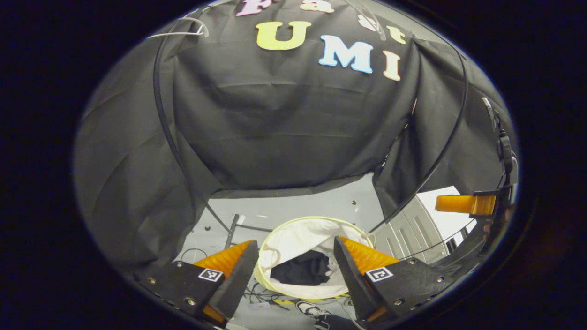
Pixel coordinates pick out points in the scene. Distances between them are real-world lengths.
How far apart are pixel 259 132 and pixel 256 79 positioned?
1.143 feet

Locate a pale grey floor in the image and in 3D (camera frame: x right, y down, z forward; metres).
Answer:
[295,208], at (0.014, 0.343, 1.003)

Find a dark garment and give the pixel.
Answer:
(302,268)

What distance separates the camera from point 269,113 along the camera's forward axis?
0.76 meters

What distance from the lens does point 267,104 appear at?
0.72 m

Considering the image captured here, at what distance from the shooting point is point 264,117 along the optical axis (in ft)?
2.55

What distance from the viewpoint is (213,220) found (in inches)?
38.18

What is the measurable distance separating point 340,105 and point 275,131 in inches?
15.78

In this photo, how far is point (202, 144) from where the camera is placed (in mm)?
852

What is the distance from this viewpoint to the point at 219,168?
39.67 inches

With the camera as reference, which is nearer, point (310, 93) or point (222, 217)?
point (310, 93)

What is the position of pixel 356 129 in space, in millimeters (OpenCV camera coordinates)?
(384, -250, 842)

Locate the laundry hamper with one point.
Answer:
(295, 239)

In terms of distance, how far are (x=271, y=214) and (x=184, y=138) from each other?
85.2cm

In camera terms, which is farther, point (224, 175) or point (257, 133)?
point (224, 175)

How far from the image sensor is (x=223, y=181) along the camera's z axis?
1.10 m

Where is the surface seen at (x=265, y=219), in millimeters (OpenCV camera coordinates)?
(-194, 424, 961)

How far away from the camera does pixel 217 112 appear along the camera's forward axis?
0.72m

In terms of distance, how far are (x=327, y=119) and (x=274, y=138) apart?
1.107 feet

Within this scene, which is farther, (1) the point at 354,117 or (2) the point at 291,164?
(2) the point at 291,164
